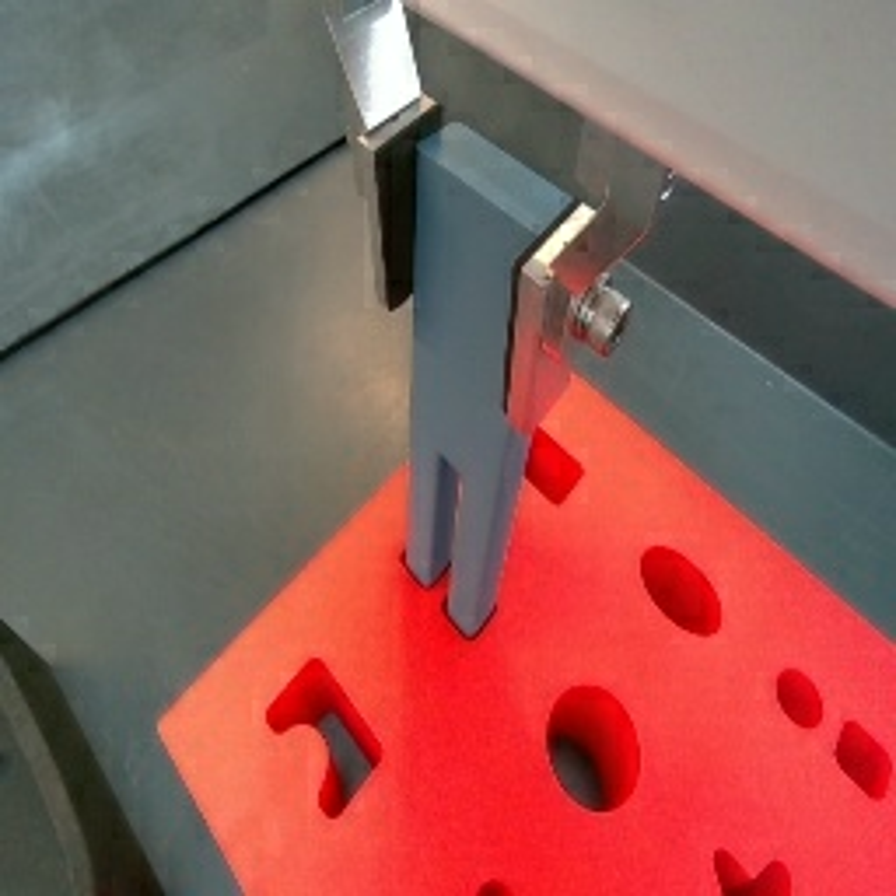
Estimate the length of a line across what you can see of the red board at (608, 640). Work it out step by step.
Physical span ≈ 26.7 cm
Opposite edges: (239, 640), (883, 640)
Apparent span = 883 - 239 = 644 px
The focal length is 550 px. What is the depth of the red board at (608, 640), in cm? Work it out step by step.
Depth = focal length * physical span / apparent span = 550 * 26.7 / 644 = 22.8 cm
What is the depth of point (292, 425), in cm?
33.2
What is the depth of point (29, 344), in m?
0.354
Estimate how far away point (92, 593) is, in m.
0.276
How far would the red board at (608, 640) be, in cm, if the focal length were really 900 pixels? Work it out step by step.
Depth = focal length * physical span / apparent span = 900 * 26.7 / 644 = 37.3 cm
